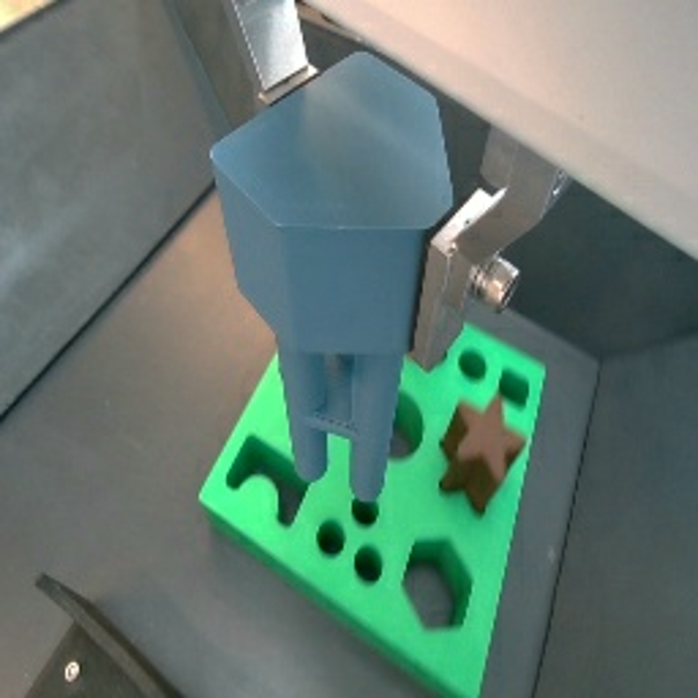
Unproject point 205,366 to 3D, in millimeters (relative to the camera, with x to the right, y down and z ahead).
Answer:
(-141, 14, 442)

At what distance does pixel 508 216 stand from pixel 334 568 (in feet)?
0.86

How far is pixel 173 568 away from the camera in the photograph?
0.36 meters

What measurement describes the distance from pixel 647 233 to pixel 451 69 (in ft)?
1.35

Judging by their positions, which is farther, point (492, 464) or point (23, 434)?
point (23, 434)

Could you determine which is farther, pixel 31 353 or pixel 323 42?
pixel 323 42

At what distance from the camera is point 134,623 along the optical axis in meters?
0.34

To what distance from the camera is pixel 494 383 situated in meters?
0.39

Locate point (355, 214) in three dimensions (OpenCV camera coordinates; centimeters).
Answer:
(0.4, -2.8, 11.8)

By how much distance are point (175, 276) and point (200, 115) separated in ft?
0.58

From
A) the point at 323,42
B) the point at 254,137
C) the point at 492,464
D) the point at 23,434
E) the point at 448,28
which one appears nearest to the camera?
the point at 448,28

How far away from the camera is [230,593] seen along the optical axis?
1.150 feet

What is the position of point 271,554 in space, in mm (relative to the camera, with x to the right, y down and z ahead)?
(-53, 116, 319)

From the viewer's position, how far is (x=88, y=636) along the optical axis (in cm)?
32.4

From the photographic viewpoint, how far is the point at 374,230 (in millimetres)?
116

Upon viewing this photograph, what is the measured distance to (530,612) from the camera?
13.91 inches

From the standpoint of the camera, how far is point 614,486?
1.221 ft

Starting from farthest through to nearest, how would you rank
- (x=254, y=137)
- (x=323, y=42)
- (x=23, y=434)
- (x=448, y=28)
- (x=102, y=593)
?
(x=323, y=42), (x=23, y=434), (x=102, y=593), (x=254, y=137), (x=448, y=28)

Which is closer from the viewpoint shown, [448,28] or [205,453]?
[448,28]

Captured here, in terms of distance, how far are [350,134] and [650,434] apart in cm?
38.3

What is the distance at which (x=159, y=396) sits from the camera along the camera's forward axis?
42.5 centimetres

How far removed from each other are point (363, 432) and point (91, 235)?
41.3 centimetres

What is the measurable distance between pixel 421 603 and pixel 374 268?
29.3cm
